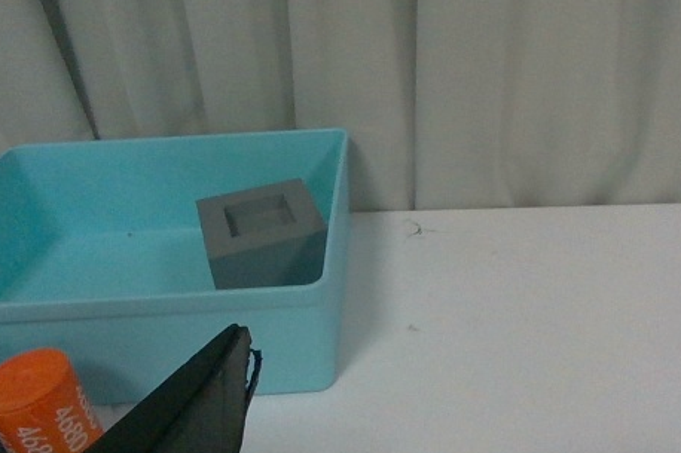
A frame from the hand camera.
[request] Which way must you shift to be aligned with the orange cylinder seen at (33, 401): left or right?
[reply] left
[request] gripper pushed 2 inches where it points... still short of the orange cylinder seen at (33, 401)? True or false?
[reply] true
